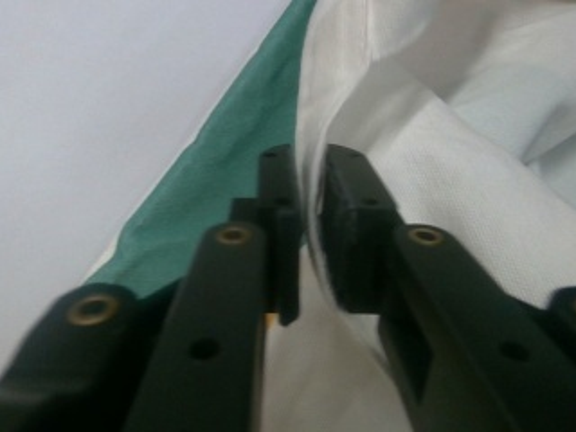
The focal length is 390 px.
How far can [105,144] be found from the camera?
19.3 centimetres

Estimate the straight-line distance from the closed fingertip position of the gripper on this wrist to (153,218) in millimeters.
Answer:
92

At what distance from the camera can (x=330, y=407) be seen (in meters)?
0.14

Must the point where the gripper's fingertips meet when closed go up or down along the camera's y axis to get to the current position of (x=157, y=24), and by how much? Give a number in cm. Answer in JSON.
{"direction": "up", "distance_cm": 10.7}

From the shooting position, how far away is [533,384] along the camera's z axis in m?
0.05

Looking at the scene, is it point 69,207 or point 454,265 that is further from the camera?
point 69,207

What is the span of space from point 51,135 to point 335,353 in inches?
6.80

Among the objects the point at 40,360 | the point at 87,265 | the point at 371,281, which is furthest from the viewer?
the point at 87,265

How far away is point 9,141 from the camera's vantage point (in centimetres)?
19.3

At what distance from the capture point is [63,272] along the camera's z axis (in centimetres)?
16.7

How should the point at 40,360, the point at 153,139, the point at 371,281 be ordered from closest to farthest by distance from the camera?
the point at 40,360, the point at 371,281, the point at 153,139

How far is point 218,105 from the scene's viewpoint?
0.660 feet

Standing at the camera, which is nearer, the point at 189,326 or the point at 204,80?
the point at 189,326

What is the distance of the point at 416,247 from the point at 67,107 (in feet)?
0.66

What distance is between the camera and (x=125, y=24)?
22.5cm

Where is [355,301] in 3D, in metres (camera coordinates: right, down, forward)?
(0.015, 0.019, 0.087)

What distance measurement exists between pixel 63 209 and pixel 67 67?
88mm

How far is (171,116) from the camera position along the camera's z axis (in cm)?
20.1

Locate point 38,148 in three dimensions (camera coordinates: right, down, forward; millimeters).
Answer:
(-124, -34, 191)

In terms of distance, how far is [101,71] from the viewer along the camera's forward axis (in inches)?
8.32

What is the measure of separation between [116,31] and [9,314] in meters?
0.16

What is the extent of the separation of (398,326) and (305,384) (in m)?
0.08

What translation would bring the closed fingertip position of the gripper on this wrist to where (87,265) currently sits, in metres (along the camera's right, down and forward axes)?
(-0.090, 0.026, 0.061)

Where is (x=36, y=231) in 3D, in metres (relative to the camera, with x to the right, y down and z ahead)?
(-0.114, 0.007, 0.175)

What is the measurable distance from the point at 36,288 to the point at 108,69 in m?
0.12

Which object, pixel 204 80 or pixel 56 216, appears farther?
pixel 204 80

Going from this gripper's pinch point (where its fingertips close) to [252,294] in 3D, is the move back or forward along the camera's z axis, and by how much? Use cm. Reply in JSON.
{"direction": "back", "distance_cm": 4.5}
